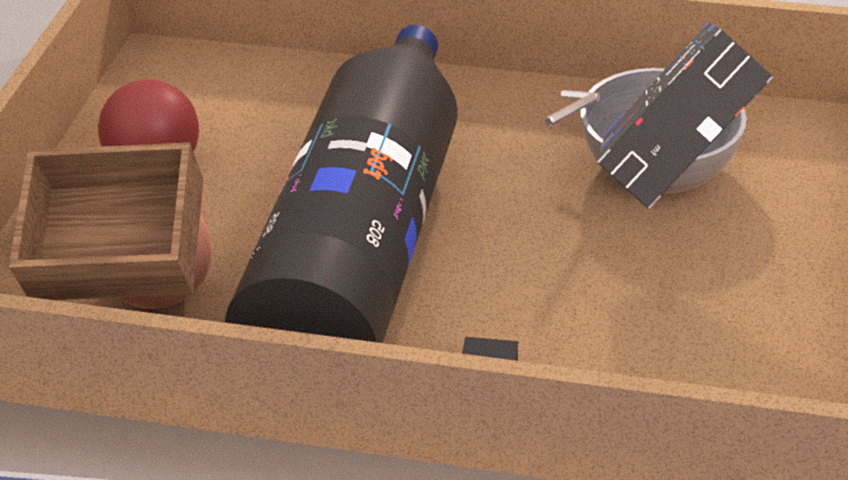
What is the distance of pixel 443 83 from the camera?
1.033 metres

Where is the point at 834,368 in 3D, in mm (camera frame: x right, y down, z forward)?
(238, 74, 921)

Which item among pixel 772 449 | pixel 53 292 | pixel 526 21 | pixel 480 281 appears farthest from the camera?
pixel 526 21

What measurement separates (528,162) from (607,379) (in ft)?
0.968

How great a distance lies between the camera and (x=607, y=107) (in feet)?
3.541

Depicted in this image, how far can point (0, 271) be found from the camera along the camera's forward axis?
1.002 metres

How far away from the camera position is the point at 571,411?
0.827 metres

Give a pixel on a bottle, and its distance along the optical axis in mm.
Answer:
(354,198), 913 mm

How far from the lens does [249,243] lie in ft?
3.344

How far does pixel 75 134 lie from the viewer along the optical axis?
43.96 inches

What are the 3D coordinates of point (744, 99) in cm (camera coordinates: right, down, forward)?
(16.5, -7.2, 81.8)

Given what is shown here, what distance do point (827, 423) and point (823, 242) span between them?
0.239m

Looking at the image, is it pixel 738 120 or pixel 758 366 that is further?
pixel 738 120

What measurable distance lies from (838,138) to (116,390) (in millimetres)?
525

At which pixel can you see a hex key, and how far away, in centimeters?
[581, 104], 102.8 centimeters

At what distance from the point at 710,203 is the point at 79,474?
0.441m

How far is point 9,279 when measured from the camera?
0.996m

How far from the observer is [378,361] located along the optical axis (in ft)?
2.733

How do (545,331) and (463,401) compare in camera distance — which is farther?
(545,331)
